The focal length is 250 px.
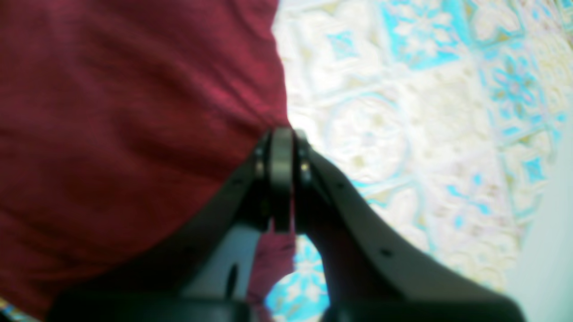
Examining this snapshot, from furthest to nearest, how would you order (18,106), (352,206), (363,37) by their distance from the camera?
(363,37) > (18,106) > (352,206)

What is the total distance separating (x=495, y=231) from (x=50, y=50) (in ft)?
1.356

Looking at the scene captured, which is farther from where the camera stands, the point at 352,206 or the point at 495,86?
the point at 495,86

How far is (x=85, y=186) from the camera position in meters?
0.171

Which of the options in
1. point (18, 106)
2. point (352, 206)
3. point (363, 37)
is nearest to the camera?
point (352, 206)

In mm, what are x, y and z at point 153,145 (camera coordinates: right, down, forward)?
(-96, -12, 176)

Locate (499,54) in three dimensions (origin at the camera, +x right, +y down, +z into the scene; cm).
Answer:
(22.1, -11.2, 25.2)

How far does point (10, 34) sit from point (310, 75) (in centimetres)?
22.2

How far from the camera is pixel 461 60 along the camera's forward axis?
0.243m

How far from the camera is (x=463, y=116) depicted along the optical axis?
24.4cm

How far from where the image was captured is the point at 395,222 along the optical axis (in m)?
0.232

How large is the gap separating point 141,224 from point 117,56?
12.1 cm

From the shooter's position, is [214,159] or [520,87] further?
[520,87]

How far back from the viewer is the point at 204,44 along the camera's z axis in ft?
0.581

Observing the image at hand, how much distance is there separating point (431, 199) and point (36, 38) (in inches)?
13.54

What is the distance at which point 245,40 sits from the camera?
0.602 feet

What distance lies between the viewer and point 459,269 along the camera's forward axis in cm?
24.4

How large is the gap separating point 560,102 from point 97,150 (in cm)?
45.2

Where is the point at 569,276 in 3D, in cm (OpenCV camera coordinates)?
(32.1, 13.0, 27.1)

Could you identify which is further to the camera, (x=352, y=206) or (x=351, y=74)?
(x=351, y=74)

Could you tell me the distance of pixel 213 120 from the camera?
0.600ft

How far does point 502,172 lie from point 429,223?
10.0 cm

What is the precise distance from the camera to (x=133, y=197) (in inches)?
7.01
